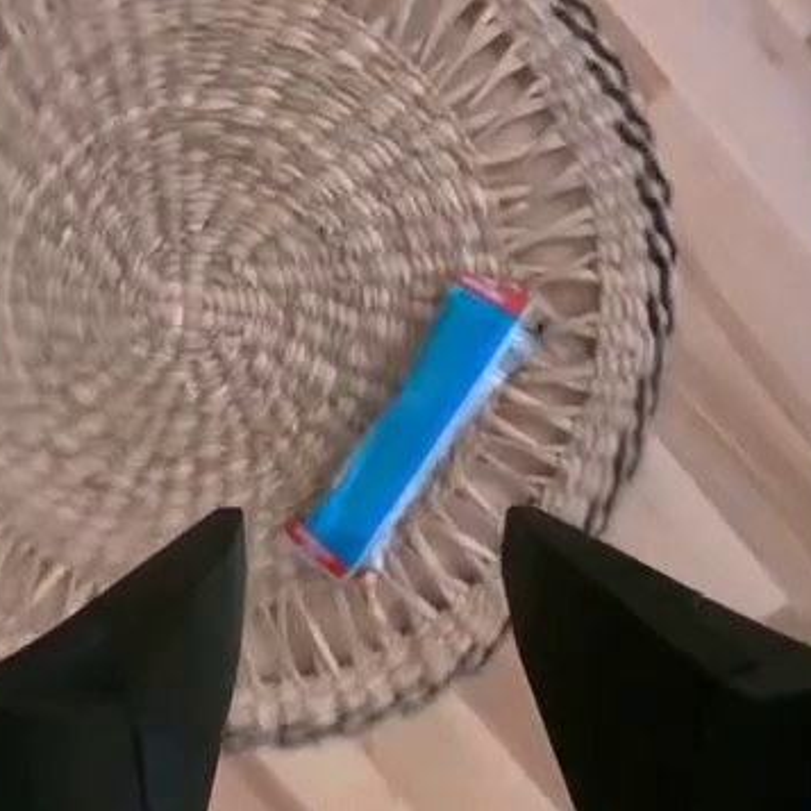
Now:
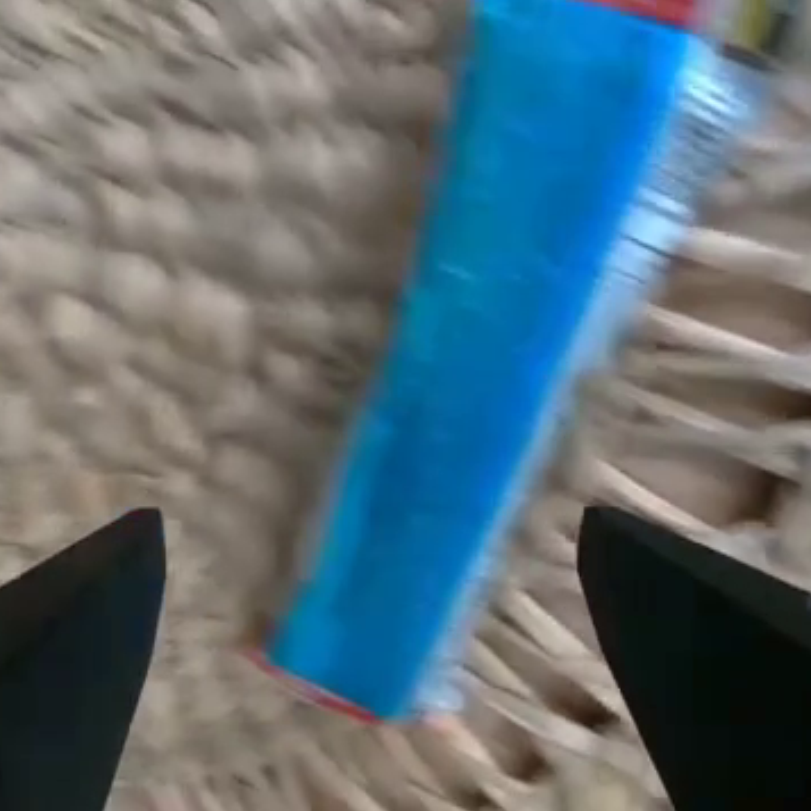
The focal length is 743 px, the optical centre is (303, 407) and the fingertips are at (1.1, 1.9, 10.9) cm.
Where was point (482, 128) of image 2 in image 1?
[440, 337]
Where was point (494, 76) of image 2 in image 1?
[449, 319]
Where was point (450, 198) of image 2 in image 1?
[422, 361]
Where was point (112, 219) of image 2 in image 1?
[295, 326]
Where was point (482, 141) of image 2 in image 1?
[438, 342]
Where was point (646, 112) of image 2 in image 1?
[495, 347]
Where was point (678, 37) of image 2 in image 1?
[509, 320]
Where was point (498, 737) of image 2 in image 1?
[394, 609]
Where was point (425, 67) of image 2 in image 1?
[428, 305]
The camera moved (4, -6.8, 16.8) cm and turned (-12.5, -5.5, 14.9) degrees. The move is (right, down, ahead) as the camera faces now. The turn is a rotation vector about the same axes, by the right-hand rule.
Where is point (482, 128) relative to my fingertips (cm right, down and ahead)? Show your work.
Match in image 1: (440, 337)
Lens distortion: small, but the shift is too small to rely on once the turn is undone
Estimated depth ≈ 9.9 cm
Right of the camera = (x - centre x) * depth / focal length = (482 - 303) * 9.9 / 743 = 2.4 cm
Down from the camera = (y - centre y) * depth / focal length = (128 - 407) * 9.9 / 743 = -3.7 cm
From the fingertips = (right, down, depth) - fingertips = (2.4, -3.7, 9.9) - (1.1, 1.9, 10.9) = (1.3, -5.6, -1.0) cm
Is that point where the fingertips would close? no
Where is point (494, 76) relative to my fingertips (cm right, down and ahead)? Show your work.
Match in image 1: (449, 319)
Lens distortion: small, but the shift is too small to rely on once the turn is undone
Estimated depth ≈ 9.8 cm
Right of the camera = (x - centre x) * depth / focal length = (494 - 303) * 9.8 / 743 = 2.5 cm
Down from the camera = (y - centre y) * depth / focal length = (76 - 407) * 9.8 / 743 = -4.4 cm
From the fingertips = (right, down, depth) - fingertips = (2.5, -4.4, 9.8) - (1.1, 1.9, 10.9) = (1.4, -6.3, -1.1) cm
Is that point where the fingertips would close? no
